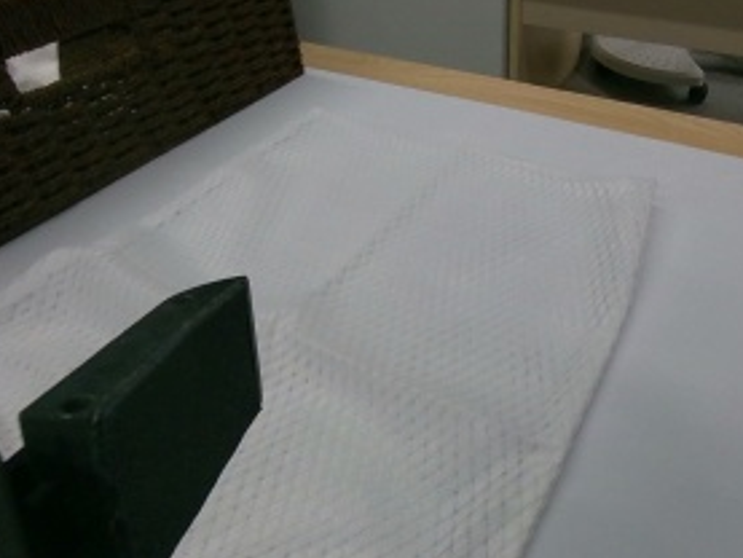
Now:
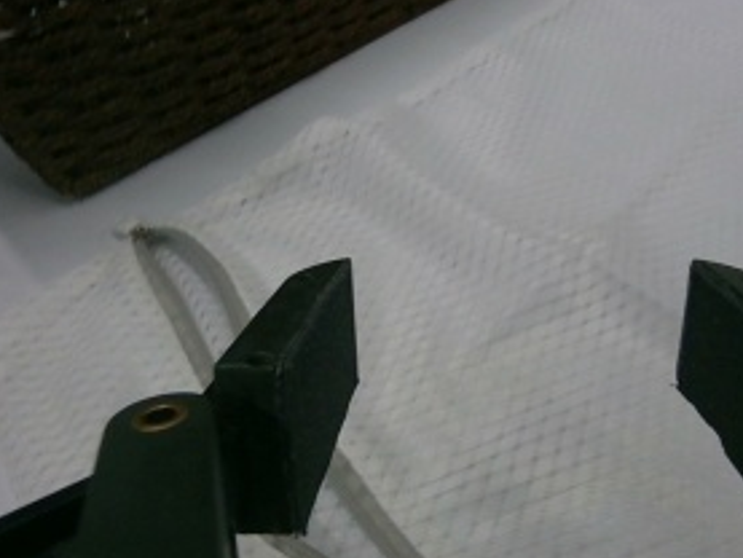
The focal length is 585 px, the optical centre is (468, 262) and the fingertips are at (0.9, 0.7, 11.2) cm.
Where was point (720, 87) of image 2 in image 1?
[415, 179]
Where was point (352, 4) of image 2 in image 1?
[95, 147]
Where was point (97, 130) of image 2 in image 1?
out of view
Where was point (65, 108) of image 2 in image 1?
out of view
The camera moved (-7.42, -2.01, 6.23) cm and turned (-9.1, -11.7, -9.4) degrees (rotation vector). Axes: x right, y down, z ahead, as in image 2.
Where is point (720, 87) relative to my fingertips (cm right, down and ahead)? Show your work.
Match in image 1: (415, 179)
Lens distortion: small
Corrected for the turn = (415, 179) rotated by (9.1, 11.7, 9.4) degrees = (558, 83)
Shift in x = 558 - 720 = -162 px
Pixels from centre = 558 - 468 = 90 px
Depth = (focal length × move right - pixels from centre × move ahead) / shift = (585 × (-7.42) - 90 × 6.23) / (-162) = (-4340.7 - 560.7) / (-162) = -4901.4 / (-162) = 30.3 cm
Right of the camera = (x - centre x) × depth / focal length = (720 - 468) × 30.3 / 585 = 13.1 cm
Down from the camera = (y - centre y) × depth / focal length = (87 - 262) × 30.3 / 585 = -9.1 cm
From the fingertips = (right, down, depth) - fingertips = (13.1, -9.1, 30.3) - (0.9, 0.7, 11.2) = (12.2, -9.8, 19.1) cm
Between the fingers? no
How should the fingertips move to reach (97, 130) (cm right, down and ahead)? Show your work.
Match in image 1: out of view, so can't triangulate
Depth by eye ≈ 25.3 cm
Right of the camera ≈ -16.2 cm
Down from the camera ≈ -5.8 cm
From the fingertips = (right, down, depth) - fingertips = (-16.2, -5.8, 25.3) - (0.9, 0.7, 11.2) = (-17.1, -6.5, 14.1) cm
Between the fingers? no
